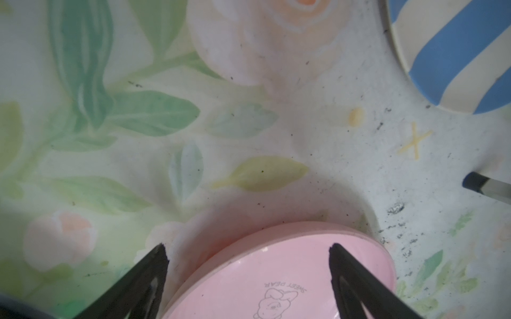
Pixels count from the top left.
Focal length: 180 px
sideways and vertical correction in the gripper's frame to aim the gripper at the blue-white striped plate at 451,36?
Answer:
Right 12.7 cm, up 9.9 cm
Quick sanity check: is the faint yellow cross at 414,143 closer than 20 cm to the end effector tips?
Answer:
Yes
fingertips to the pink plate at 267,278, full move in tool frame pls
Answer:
Right 1.4 cm, down 6.6 cm, forward 2.7 cm
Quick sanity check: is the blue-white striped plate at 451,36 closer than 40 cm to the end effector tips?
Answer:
Yes
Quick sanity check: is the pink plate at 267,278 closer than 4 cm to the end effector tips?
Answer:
No
